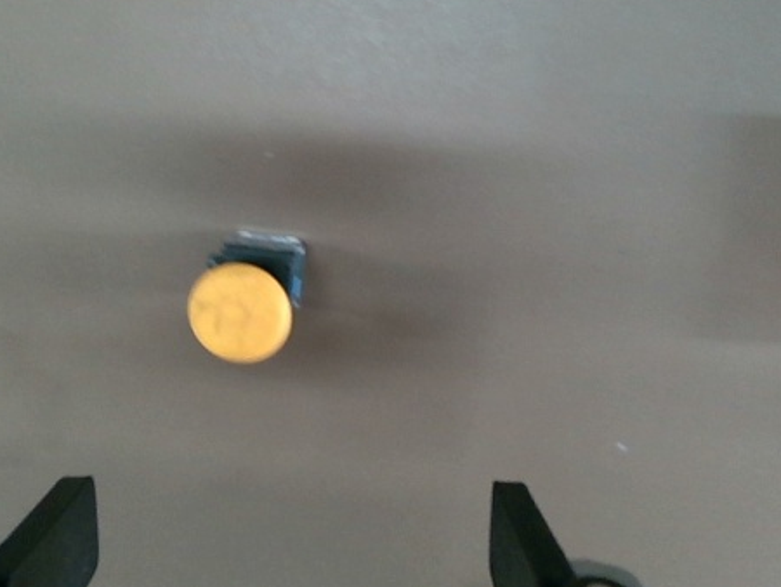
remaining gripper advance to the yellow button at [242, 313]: 9.6 cm
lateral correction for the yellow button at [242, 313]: left
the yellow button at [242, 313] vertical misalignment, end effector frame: up by 2.6 cm
